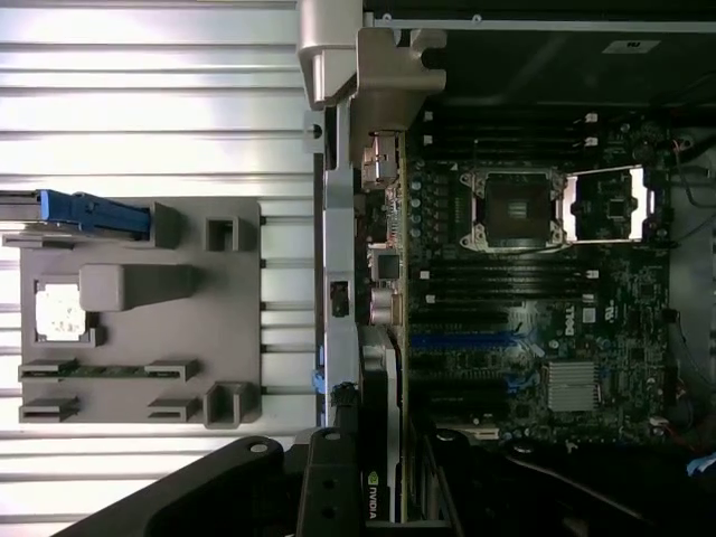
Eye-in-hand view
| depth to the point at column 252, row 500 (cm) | 9.4 |
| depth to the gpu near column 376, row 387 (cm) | 13.6 |
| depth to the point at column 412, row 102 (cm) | 13.0 |
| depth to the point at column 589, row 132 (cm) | 38.0 |
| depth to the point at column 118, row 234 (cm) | 33.0 |
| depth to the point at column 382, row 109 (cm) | 13.3 |
